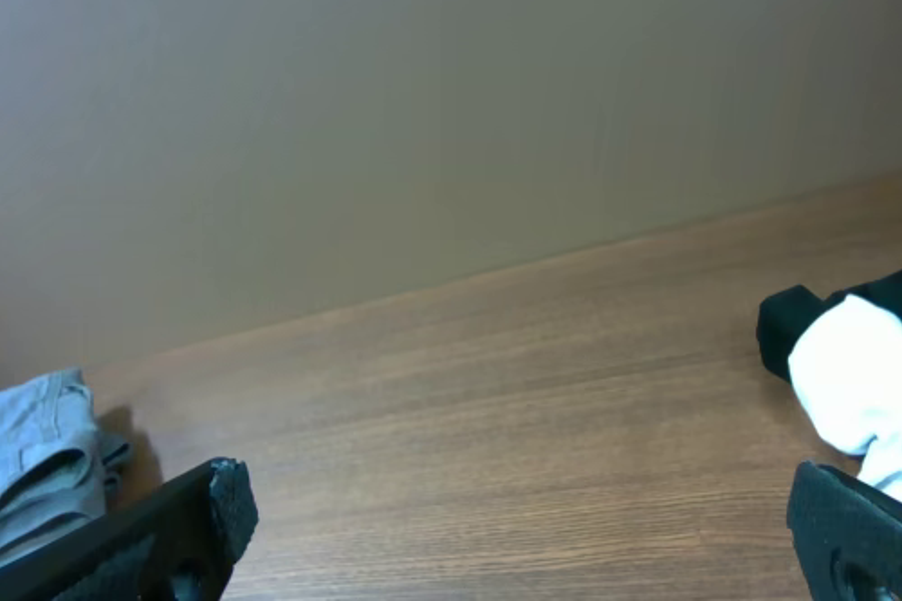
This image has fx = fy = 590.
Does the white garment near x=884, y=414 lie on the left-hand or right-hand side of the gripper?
right
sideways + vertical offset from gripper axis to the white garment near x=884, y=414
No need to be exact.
Move 176mm to the right and 109mm down.
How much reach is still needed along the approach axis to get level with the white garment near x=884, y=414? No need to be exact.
159mm or so.
